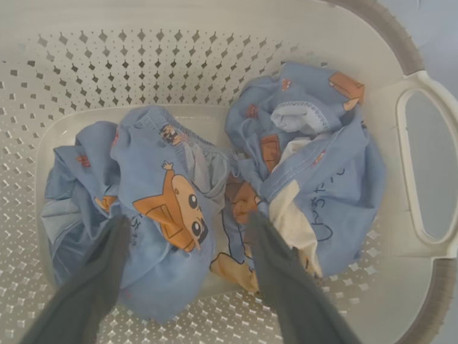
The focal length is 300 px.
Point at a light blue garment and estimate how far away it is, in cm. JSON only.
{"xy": [335, 167], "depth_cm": 19.6}
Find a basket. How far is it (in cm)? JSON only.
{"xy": [36, 44], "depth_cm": 18.1}
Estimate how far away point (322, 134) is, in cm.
19.8
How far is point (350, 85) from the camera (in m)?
0.203
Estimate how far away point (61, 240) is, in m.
0.222
